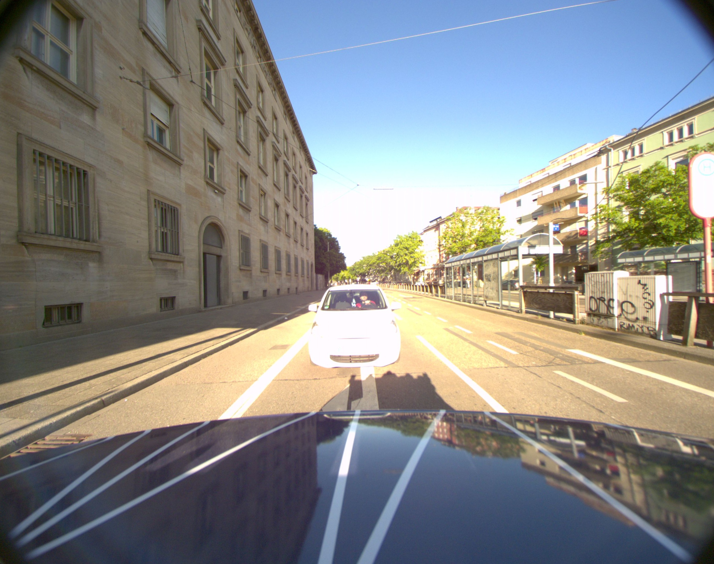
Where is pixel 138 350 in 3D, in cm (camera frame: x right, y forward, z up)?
(-526, 601, -158)

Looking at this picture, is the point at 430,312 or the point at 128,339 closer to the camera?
the point at 128,339

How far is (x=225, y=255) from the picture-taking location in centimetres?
1409

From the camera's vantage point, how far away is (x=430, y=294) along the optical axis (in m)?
24.9

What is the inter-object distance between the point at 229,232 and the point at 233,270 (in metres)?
2.21

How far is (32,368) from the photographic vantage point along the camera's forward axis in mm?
4754

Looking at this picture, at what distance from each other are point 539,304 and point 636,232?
77.6 feet

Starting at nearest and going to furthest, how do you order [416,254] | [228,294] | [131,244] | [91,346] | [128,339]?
[91,346]
[128,339]
[131,244]
[228,294]
[416,254]

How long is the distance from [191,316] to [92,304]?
408 cm

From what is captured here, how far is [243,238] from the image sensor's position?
16.0 m

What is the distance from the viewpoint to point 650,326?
17.4ft

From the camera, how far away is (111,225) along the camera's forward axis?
7553 mm

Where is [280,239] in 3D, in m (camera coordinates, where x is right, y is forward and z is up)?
(-7.37, 23.58, 4.24)

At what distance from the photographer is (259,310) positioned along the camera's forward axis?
46.3 ft

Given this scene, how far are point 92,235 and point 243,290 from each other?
30.1 ft

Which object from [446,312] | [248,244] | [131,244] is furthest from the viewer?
[248,244]

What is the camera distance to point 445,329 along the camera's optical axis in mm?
8177

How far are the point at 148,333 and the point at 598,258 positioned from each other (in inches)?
1606

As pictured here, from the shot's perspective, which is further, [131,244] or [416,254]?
[416,254]

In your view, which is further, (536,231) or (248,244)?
(536,231)

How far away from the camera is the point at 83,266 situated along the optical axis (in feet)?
22.3

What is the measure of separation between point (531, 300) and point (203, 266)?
47.3 feet

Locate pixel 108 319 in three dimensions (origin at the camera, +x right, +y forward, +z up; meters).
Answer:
(-7.39, 7.40, -1.03)
